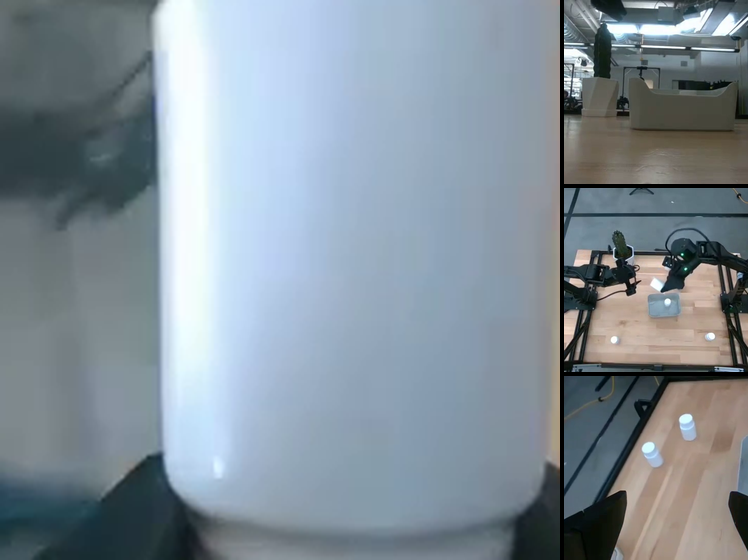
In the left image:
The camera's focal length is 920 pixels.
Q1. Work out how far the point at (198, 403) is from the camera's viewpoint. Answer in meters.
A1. 0.081m

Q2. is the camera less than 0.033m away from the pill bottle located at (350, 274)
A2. nope

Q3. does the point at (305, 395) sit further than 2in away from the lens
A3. yep

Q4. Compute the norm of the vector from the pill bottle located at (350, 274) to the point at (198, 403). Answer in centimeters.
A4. 1.8cm

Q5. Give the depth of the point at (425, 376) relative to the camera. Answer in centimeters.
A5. 7.5cm

